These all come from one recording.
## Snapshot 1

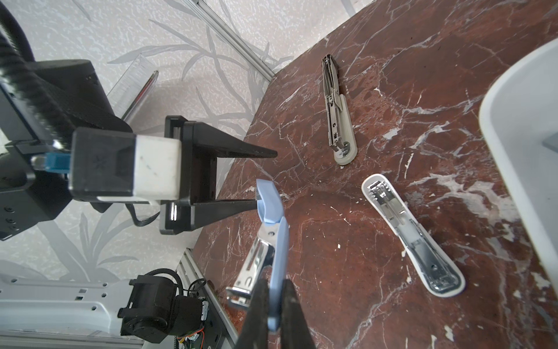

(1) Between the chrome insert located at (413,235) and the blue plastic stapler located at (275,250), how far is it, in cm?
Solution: 15.4cm.
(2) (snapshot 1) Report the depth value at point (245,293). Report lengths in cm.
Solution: 9.1cm.
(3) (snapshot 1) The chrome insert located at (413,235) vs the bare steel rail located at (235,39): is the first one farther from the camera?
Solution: No.
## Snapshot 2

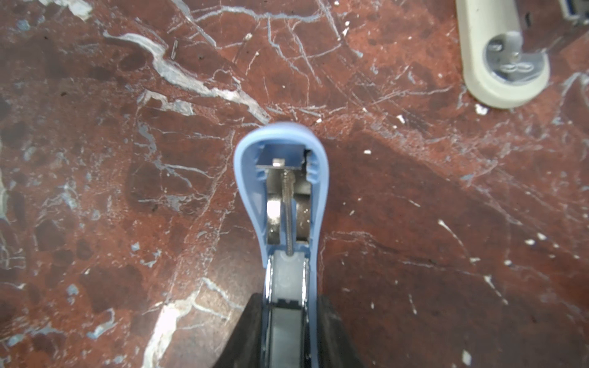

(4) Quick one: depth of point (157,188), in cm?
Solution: 11.5cm.
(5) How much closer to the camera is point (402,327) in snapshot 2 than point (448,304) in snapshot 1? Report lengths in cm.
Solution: 6.2cm.
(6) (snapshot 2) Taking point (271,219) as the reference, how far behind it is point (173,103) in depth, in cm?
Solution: 4.9cm.
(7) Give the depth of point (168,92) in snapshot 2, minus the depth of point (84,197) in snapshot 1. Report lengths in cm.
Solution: 2.9cm.
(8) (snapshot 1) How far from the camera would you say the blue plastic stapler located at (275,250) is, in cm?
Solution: 10.5cm.
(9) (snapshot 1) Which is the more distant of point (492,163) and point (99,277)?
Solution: Point (99,277).
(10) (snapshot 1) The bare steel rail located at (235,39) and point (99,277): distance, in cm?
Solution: 87.5cm.
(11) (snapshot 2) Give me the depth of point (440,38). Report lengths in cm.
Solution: 12.0cm.
